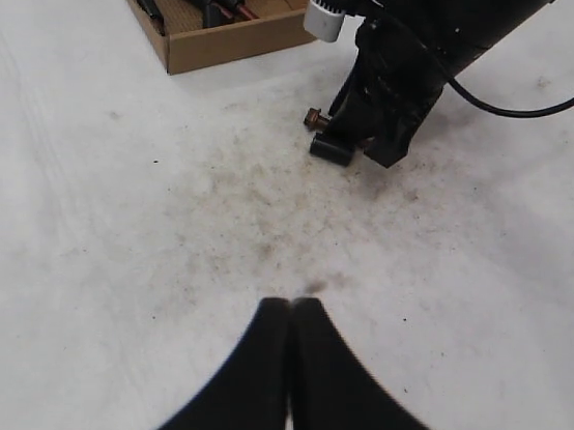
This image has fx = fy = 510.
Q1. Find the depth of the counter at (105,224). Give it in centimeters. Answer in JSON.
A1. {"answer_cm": 34.7}

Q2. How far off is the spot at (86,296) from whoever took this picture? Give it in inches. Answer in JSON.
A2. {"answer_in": 12.6}

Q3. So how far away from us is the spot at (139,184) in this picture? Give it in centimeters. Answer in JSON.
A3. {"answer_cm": 36.8}

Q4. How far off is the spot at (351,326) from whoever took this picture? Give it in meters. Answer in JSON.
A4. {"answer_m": 0.344}

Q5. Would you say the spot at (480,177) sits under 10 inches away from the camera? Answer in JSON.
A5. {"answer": false}

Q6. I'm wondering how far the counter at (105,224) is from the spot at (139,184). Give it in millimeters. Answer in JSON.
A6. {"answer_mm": 38}

